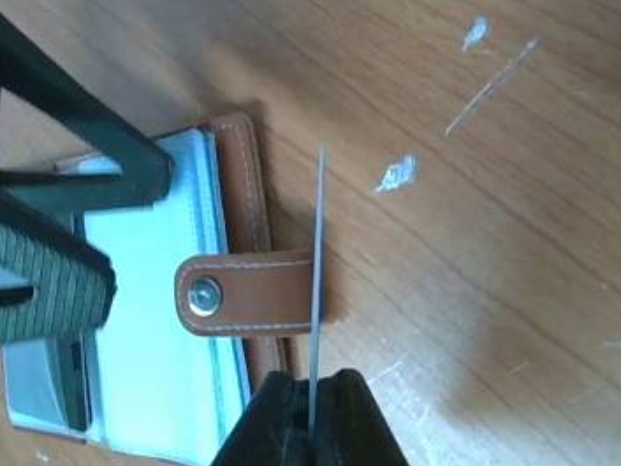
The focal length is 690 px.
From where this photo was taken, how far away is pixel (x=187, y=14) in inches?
8.3 inches.
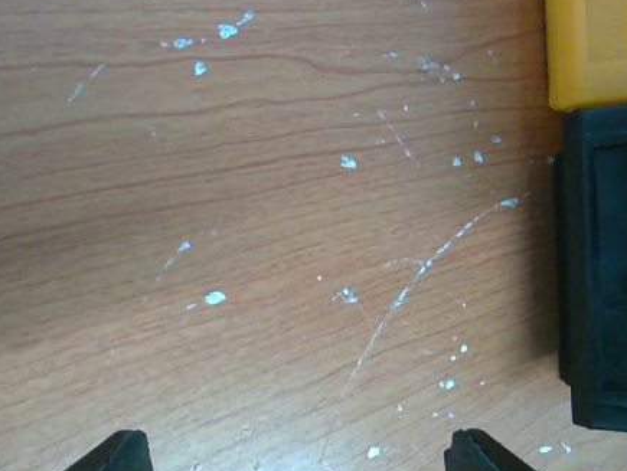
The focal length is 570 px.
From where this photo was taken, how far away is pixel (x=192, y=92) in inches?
6.9 inches.
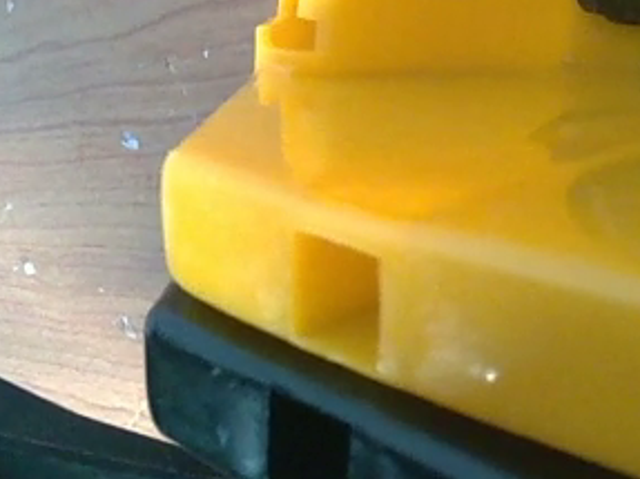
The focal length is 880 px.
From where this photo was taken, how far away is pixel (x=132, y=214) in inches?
8.2 inches.
